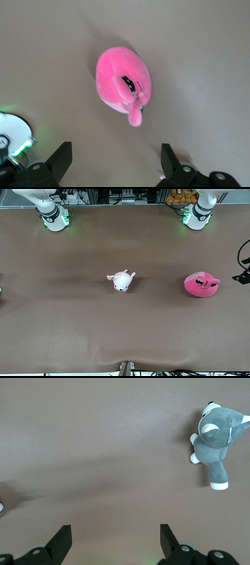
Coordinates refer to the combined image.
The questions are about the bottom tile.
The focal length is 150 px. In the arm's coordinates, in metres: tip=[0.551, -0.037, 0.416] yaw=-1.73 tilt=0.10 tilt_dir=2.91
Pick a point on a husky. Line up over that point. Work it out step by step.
Husky: pixel (217, 436)
Where the gripper would land: (122, 464)
Offset right in the picture ≈ 0.263 m
Offset up in the picture ≈ 0.100 m
Picture right, in the arm's axes = (cos(yaw), sin(yaw)) = (cos(-1.73), sin(-1.73)) = (-0.159, -0.987)
Picture up, in the arm's axes = (-sin(yaw), cos(yaw)) = (0.987, -0.159)
Move = offset right · picture right + offset up · picture up = 0.263 · (-0.159, -0.987) + 0.100 · (0.987, -0.159) = (0.057, -0.275) m
New position = tip + move = (0.551, -0.037) + (0.057, -0.275) = (0.608, -0.312) m
Length of the move = √(0.057² + (-0.275)²) = 0.281 m
Already lined up (within 0.02 m)? 0.281 ≥ 0.02, so no
